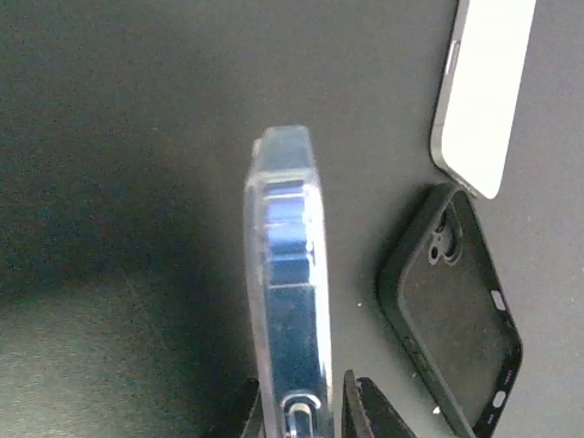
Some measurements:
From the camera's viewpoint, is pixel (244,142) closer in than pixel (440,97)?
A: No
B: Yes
B
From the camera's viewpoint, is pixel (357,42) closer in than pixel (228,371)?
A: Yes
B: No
B
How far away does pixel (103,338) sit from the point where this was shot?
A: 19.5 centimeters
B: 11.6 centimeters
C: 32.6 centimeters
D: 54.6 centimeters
B
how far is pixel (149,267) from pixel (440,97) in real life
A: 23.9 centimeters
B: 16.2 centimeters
B
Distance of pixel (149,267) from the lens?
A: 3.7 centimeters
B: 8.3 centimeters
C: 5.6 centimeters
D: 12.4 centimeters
D
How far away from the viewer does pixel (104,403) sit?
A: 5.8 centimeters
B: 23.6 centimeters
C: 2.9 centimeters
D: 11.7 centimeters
D
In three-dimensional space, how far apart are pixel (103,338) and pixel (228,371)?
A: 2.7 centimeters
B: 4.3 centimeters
B
